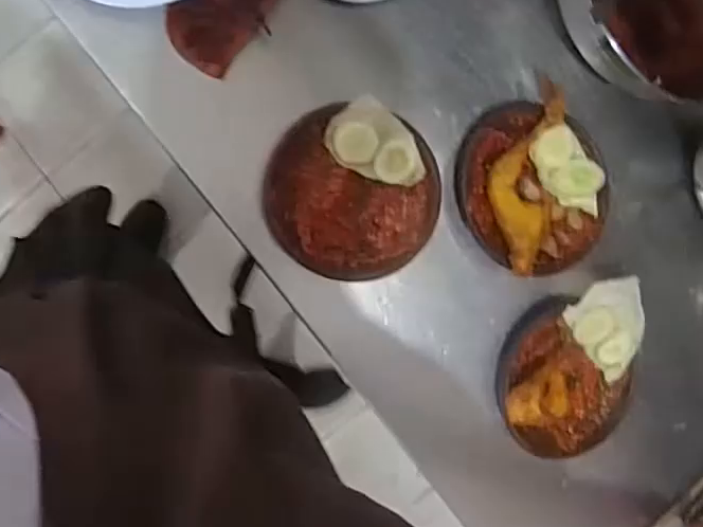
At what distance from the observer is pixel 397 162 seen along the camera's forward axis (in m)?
0.64

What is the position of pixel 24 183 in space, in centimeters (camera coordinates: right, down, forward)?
(-77.3, -19.7, 140.6)

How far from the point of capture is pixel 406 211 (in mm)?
662

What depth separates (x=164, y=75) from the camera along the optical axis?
0.64 m

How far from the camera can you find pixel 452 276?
0.70 metres

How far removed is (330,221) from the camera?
65.9 cm

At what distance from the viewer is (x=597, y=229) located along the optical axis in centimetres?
70.8

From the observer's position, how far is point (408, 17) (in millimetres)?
674

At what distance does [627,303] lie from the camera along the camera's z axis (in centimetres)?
69.8

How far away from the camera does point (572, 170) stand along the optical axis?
68.7cm
